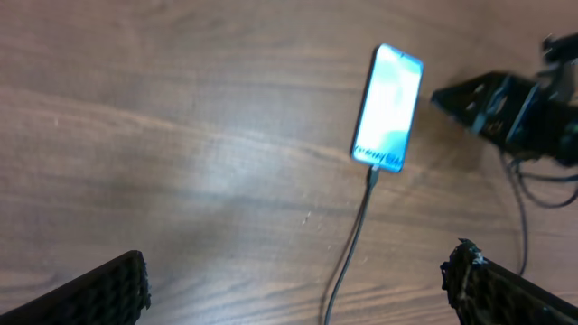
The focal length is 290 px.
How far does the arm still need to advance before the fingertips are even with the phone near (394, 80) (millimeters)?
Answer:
324 mm
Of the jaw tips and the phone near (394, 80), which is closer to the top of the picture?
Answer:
the phone near (394, 80)
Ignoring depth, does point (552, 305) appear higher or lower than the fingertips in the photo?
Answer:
lower
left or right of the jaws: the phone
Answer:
right
